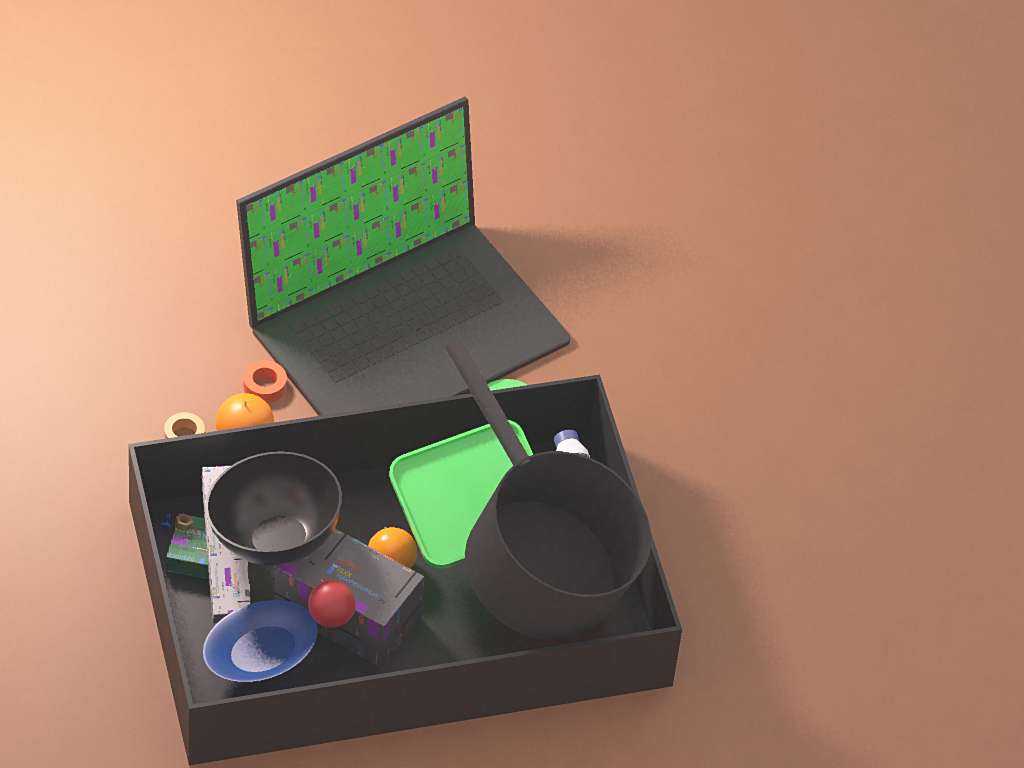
> What's the camera's distance to the ball at column 331, row 603? Report lengths in meters. Roughly is fine.
4.9 m
> How far off is the spot at column 789, row 453 from whoever took this picture? Report lengths in meters. Roughly is fine.
5.2 m
> Quick check: how far is the pot at column 551, row 533 from the ball at column 331, row 603? Report lengths in meters. Roughly is fine.
0.3 m
> Depth of the plate at column 260, row 640 from the viewer? Report lengths in meters. Roughly is fine.
4.9 m
> camera to the spot at column 433, row 254 distance pls
Report lengths in meters. Roughly is fine.
5.4 m
> Say the depth of the spot at column 303, row 581. Report lengths in meters. Roughly is fine.
4.9 m
> is the camera less than 3 m away from the pot at column 551, row 533
no
> How much is the distance from the plate at column 260, row 640 to the spot at column 251, row 230? Report lengths in meters. Roughly is fine.
0.6 m
